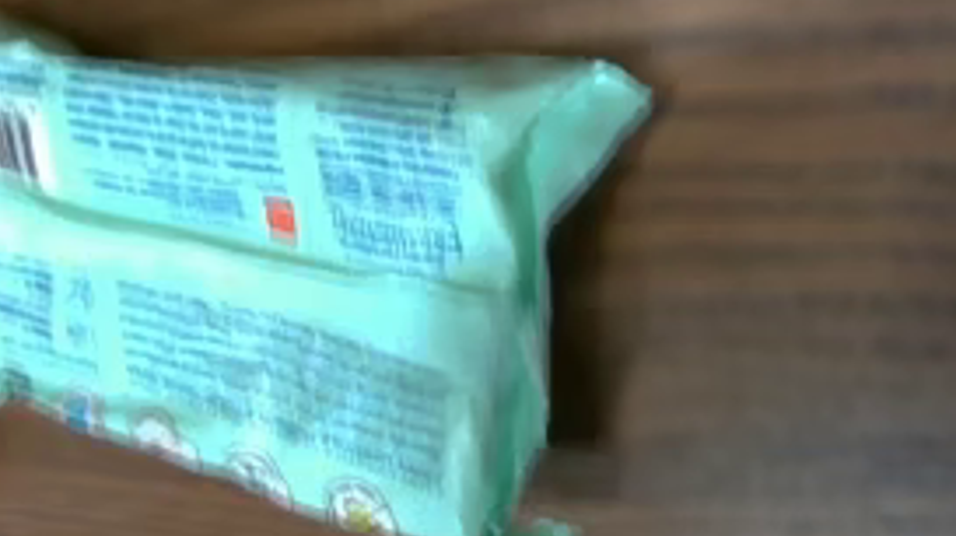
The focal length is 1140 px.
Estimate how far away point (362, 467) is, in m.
0.16
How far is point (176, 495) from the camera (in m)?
0.23
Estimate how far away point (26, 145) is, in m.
0.18
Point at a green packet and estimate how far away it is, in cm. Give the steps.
Pixel: (253, 225)
Edges: (259, 492), (296, 62)
Apparent span = √((296 - 259)² + (492 - 62)²) = 432 px
Physical span ≈ 6.7 cm
Depth = focal length × physical span / apparent span = 1140 × 6.7 / 432 = 17.7 cm
